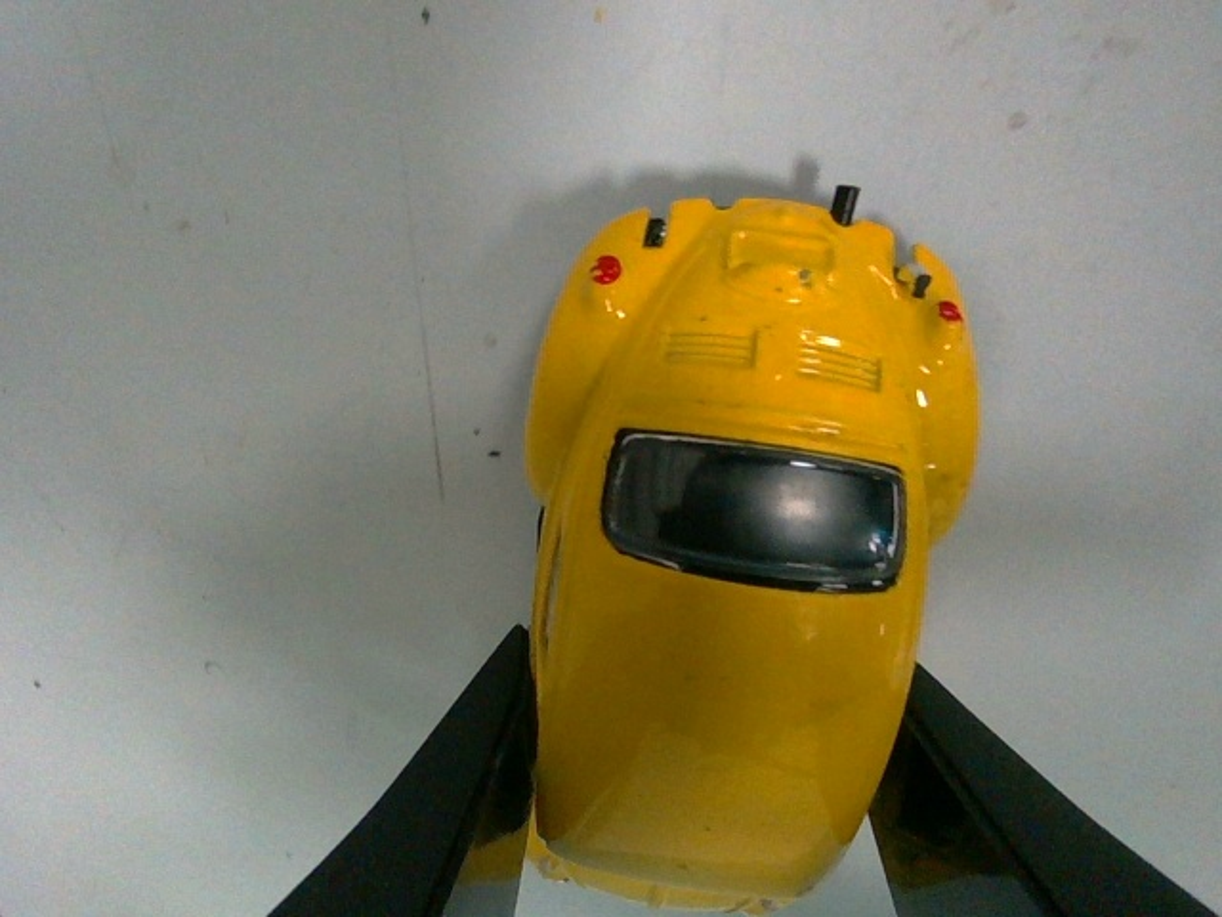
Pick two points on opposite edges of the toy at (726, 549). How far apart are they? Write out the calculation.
Physical span ≈ 3.8 cm
Edges: (539, 549), (928, 549)
Span in the image = 928 - 539 = 389 px
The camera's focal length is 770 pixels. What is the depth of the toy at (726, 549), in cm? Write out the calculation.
Depth = focal length * physical span / span in the image = 770 * 3.8 / 389 = 7.5 cm
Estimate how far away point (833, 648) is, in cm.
7.0
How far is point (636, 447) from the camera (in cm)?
7.0
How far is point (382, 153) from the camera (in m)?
0.090
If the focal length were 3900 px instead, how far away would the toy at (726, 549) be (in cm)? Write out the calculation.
Depth = focal length * physical span / span in the image = 3900 * 3.8 / 389 = 38.1 cm
